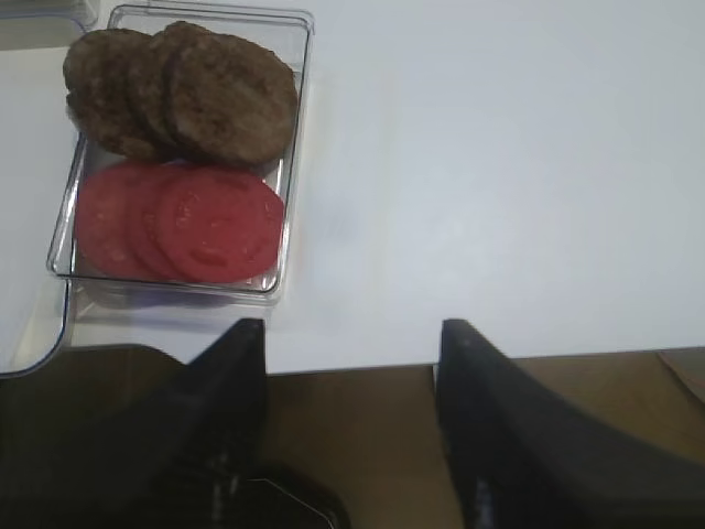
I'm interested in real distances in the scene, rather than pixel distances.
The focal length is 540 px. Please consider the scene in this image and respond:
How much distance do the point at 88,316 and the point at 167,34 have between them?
0.608ft

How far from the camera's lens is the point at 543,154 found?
380 mm

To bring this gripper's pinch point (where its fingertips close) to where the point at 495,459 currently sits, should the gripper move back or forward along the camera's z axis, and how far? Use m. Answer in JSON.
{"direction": "back", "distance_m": 0.043}

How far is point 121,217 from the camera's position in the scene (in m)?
0.324

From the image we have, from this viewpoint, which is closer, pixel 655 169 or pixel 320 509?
pixel 655 169

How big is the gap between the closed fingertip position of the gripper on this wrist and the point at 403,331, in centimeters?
22.2

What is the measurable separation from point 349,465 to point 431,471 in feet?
0.530

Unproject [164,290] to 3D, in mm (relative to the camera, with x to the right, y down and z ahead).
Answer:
(-122, 27, 344)

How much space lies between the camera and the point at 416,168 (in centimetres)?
37.7

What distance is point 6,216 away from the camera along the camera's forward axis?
14.33 inches

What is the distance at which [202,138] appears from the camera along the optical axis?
1.092 feet

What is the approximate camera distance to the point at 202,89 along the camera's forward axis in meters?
0.338

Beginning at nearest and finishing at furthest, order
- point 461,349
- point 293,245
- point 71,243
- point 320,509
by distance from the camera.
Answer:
1. point 461,349
2. point 71,243
3. point 293,245
4. point 320,509

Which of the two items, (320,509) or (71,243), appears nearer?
(71,243)

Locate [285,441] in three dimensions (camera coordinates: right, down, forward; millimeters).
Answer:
(-141, 390, 1088)

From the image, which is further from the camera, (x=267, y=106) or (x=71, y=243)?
(x=267, y=106)

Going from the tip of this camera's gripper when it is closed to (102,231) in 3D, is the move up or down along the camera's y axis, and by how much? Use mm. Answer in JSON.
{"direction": "up", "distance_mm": 35}

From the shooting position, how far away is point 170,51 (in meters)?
0.336

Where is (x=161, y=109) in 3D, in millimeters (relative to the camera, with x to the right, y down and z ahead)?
(-119, -85, 331)

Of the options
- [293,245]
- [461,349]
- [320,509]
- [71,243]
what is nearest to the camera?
[461,349]

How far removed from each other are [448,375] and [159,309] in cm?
27.6

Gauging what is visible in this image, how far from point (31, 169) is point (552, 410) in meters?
0.397

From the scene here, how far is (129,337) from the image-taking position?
338mm

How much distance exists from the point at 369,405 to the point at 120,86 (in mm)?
895

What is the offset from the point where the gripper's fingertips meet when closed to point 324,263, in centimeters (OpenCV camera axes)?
(-2.0, -1.5, 23.2)

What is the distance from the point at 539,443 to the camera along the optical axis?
0.225 ft

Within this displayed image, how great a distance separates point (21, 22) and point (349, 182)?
26.7cm
